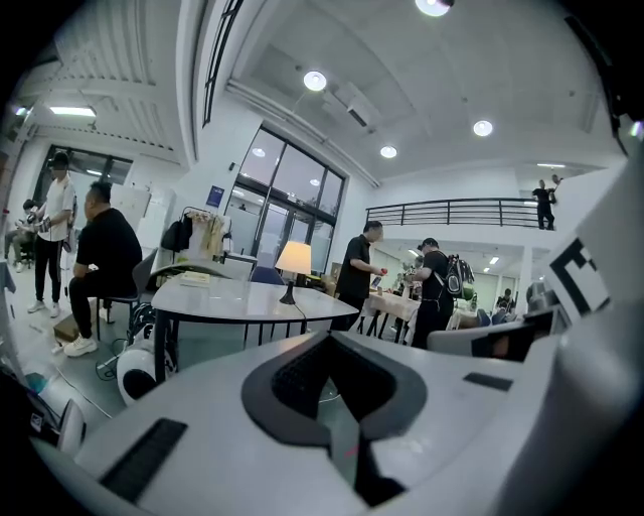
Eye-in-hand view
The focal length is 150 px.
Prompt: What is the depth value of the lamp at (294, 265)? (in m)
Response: 0.83 metres

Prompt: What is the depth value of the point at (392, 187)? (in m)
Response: 5.31 metres

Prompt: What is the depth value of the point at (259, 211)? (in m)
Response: 3.88 metres

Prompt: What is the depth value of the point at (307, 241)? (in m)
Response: 4.85 metres

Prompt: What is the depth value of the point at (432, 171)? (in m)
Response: 4.23 metres

